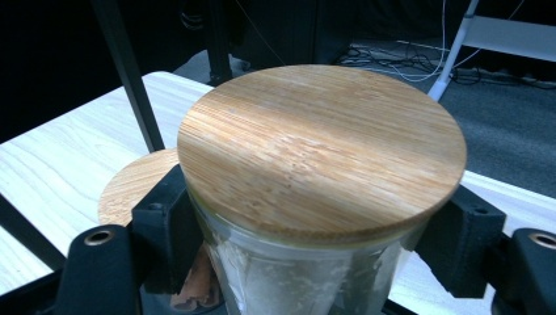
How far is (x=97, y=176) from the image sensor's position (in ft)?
0.980

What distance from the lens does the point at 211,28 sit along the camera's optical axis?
4.572 ft

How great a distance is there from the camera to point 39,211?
0.870 ft

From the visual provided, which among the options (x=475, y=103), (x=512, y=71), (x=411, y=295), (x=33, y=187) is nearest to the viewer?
(x=411, y=295)

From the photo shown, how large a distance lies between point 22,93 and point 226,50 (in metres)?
0.891

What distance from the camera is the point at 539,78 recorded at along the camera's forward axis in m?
1.643

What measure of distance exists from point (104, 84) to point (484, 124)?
5.695ft

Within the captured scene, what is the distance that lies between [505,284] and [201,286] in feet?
0.498

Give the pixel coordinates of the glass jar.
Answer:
(308, 276)

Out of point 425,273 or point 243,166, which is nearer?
point 243,166

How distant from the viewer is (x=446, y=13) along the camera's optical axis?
1.578m

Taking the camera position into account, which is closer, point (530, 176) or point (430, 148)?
point (430, 148)

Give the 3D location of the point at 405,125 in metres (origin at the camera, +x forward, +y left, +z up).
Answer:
(0.067, -0.031, 0.008)

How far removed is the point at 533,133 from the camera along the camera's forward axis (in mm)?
1335

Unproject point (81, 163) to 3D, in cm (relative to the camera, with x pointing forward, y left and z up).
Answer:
(31.4, 21.6, -0.6)

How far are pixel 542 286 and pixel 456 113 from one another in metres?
1.686

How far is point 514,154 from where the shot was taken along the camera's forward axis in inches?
48.46

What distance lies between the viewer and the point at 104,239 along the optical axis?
6.6cm
